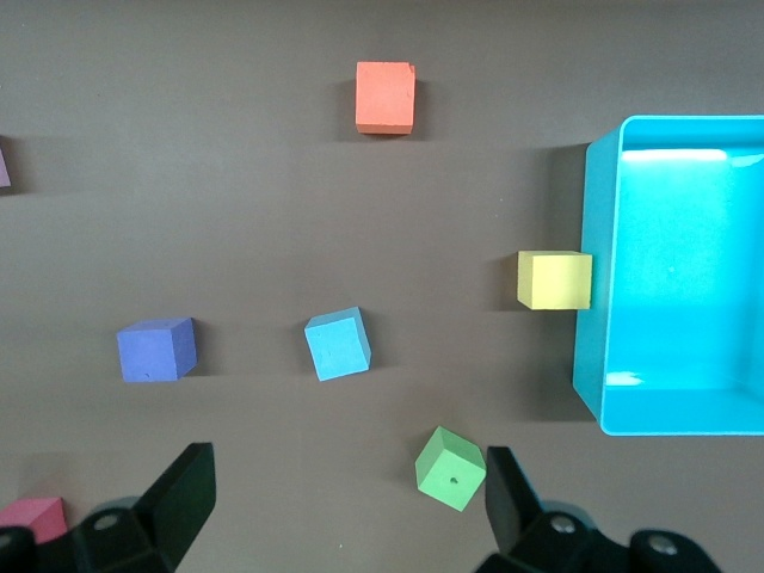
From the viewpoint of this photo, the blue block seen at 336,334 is 51.0 cm away.
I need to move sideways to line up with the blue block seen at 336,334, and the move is 4.0 cm left.
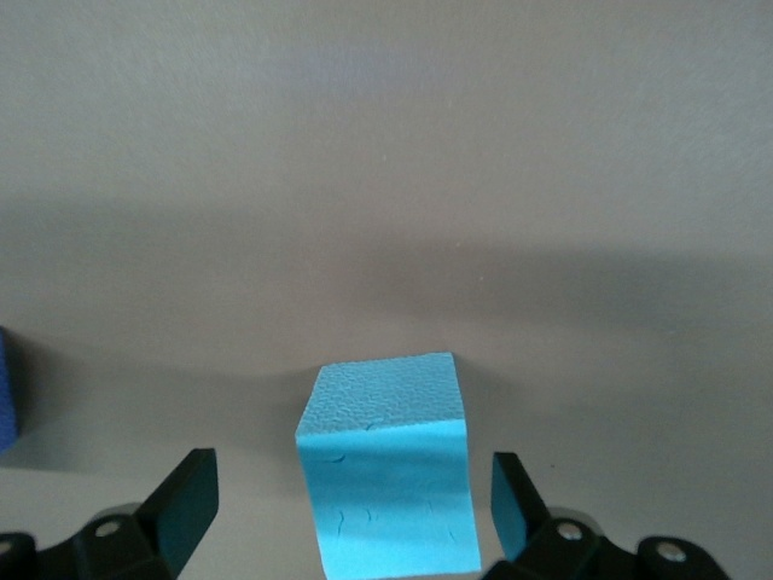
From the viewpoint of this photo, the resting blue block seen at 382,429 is 15.3 cm away.
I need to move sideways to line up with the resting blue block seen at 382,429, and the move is 0.8 cm right.
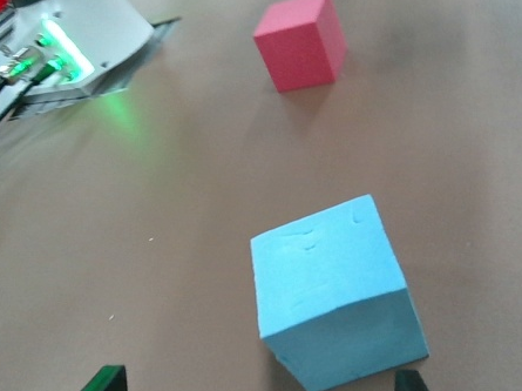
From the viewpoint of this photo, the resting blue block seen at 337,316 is 18.5 cm away.
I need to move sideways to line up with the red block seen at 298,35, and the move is 1.6 cm right.
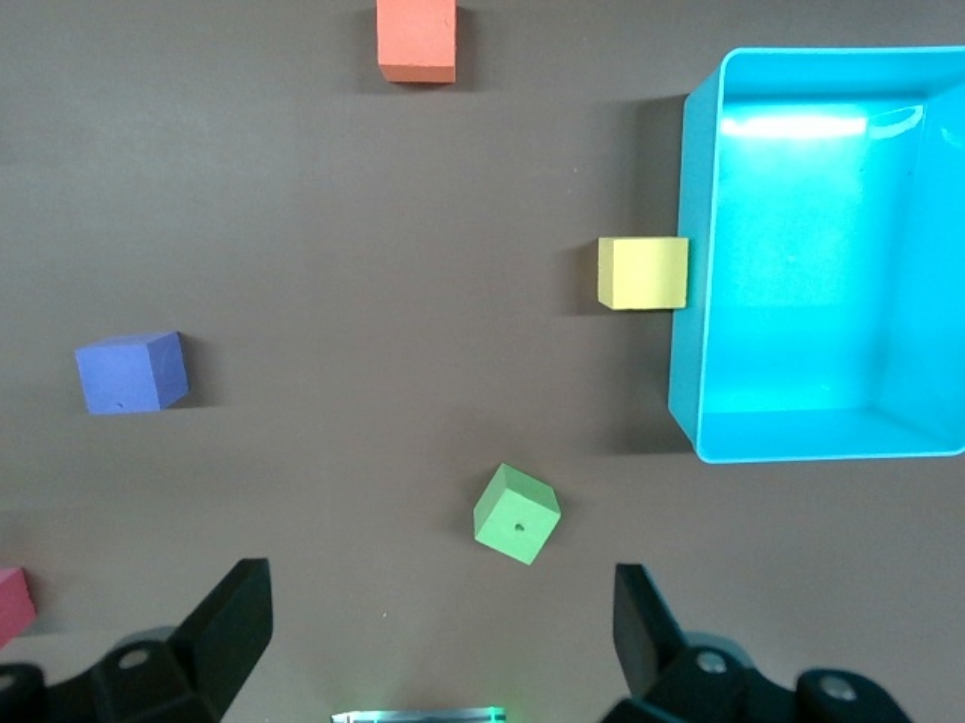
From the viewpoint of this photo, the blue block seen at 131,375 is 49.7 cm away.
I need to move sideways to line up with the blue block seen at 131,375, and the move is 29.0 cm left.
